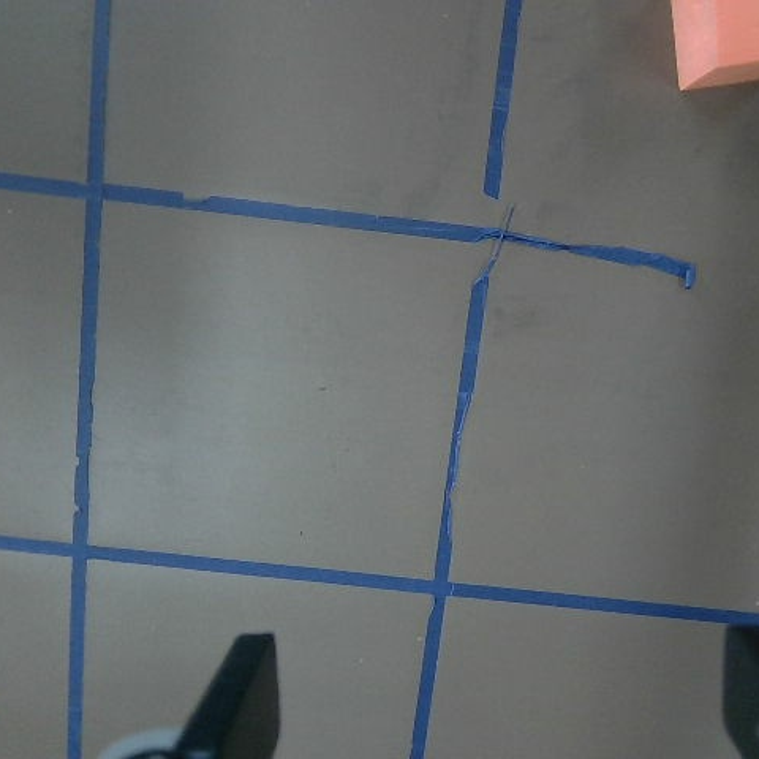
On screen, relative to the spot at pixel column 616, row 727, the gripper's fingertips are higher.
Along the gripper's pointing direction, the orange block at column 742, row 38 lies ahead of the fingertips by 25.2 centimetres.
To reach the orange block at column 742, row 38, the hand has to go right.
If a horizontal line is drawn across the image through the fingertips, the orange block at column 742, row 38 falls above it.
